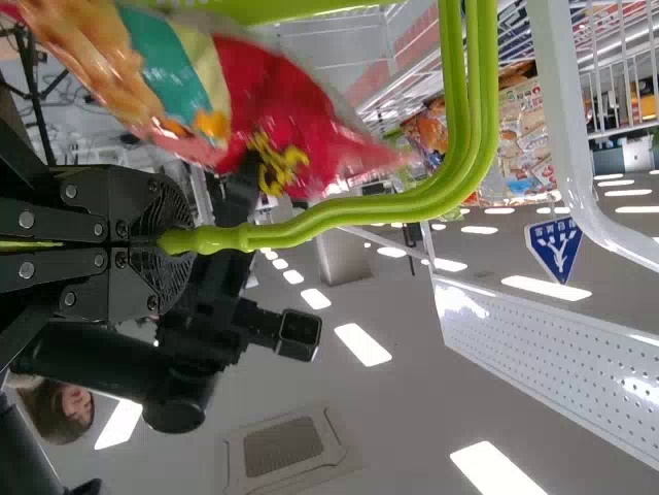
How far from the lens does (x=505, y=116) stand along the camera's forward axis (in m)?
0.501

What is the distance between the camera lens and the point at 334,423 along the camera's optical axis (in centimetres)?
305.3

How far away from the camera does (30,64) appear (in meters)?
1.417

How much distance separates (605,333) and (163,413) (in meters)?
0.584

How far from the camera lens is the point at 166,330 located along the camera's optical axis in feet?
1.536

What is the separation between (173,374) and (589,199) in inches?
18.18

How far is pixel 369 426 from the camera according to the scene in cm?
296.1

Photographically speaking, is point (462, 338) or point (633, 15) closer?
point (633, 15)

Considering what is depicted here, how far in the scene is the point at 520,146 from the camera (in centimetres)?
50.5

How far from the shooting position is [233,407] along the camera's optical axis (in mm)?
3535

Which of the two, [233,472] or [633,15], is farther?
[233,472]

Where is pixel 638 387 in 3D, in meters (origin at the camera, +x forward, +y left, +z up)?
(0.517, -0.400, -0.185)

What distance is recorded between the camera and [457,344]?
0.963 m

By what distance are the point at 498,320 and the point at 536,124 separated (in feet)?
1.377

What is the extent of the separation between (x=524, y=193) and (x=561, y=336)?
26.0cm

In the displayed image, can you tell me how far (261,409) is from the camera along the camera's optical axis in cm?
342.1

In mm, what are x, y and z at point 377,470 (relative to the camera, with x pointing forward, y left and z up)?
(2523, -305, -1427)

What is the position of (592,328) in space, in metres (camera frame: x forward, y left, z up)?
(0.564, -0.372, -0.119)

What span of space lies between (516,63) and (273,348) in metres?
0.444

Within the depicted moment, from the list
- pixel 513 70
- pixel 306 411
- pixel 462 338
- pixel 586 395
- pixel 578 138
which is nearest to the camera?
pixel 578 138

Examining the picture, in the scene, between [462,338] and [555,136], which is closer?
[555,136]

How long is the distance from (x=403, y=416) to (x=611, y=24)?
9.932ft

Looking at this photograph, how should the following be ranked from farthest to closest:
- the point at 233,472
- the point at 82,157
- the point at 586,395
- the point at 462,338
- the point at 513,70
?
the point at 82,157, the point at 233,472, the point at 462,338, the point at 586,395, the point at 513,70
